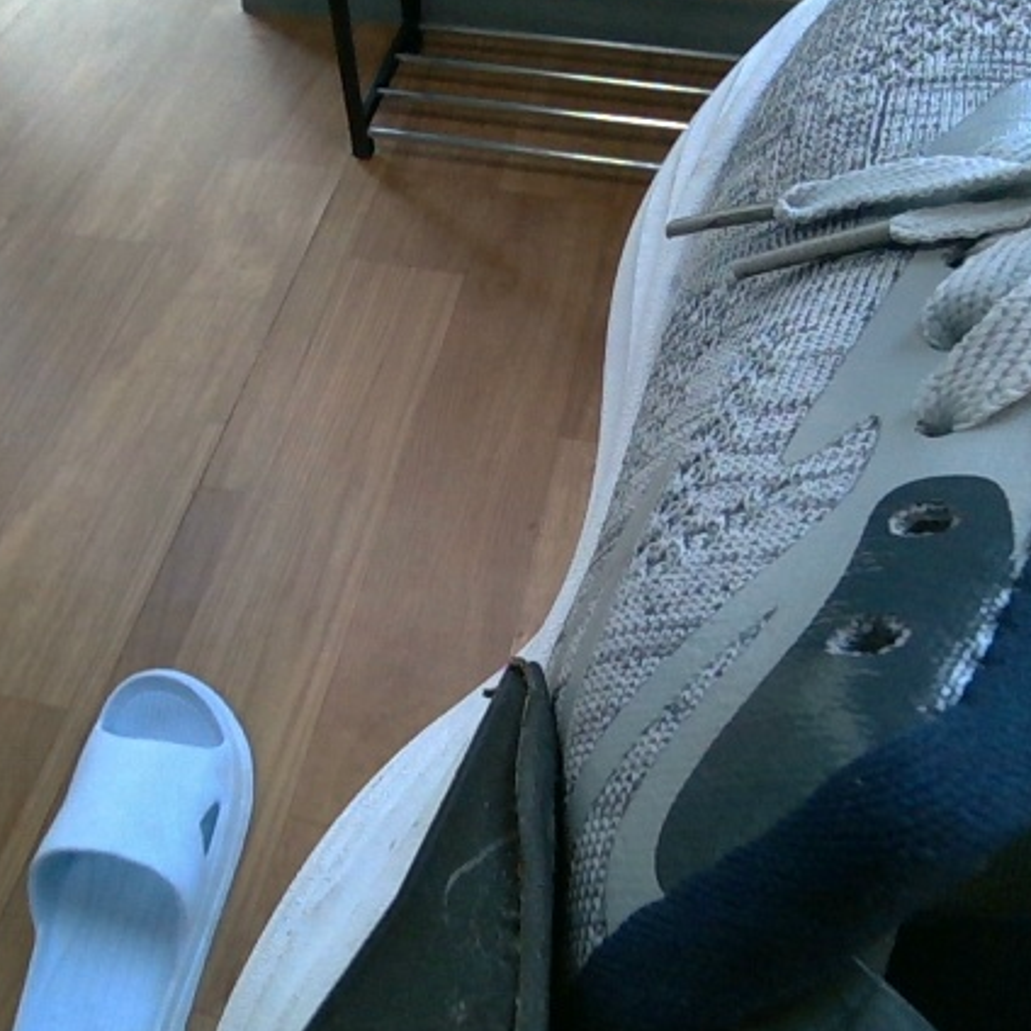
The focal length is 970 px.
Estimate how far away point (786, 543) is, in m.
0.08
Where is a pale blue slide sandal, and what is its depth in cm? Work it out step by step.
Position in the image: (139, 862)
Edges: (39, 845), (225, 905)
Apparent size = √((225 - 39)² + (905 - 845)²) = 195 px
Actual size ≈ 9.9 cm
Depth = focal length × actual size / apparent size = 970 × 9.9 / 195 = 49.2 cm
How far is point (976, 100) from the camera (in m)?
0.12
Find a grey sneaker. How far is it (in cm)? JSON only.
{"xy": [832, 448], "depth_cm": 8.5}
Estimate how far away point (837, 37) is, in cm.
13.9
